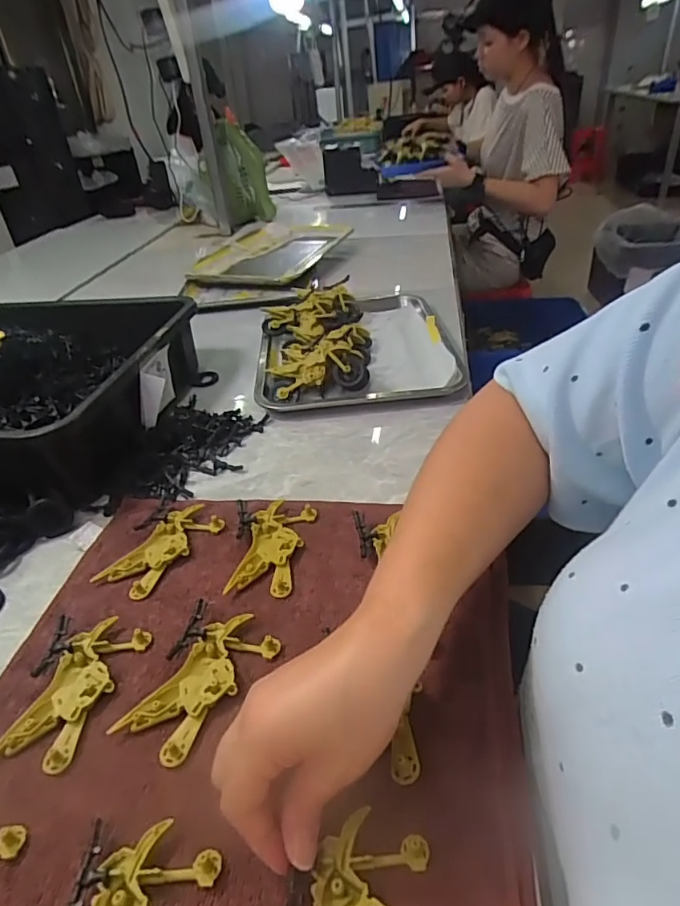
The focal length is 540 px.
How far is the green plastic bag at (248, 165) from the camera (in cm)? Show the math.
Edge pixels: (223, 118), (244, 225)
Real span: about 31.3 cm
Apparent span = sqrt((244 - 223)^2 + (225 - 118)^2) = 109 px
Depth = focal length * real span / apparent span = 540 * 31.3 / 109 = 155.1 cm
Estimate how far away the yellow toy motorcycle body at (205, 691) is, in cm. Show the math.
Edge pixels: (276, 638), (159, 761)
Real span: about 11.1 cm
Apparent span = sqrt((276 - 159)^2 + (761 - 638)^2) = 170 px
Depth = focal length * real span / apparent span = 540 * 11.1 / 170 = 35.3 cm
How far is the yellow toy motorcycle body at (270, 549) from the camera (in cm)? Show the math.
Edge pixels: (306, 504), (274, 598)
Real span: about 8.2 cm
Apparent span = sqrt((306 - 274)^2 + (598 - 504)^2) = 99 px
Depth = focal length * real span / apparent span = 540 * 8.2 / 99 = 44.7 cm
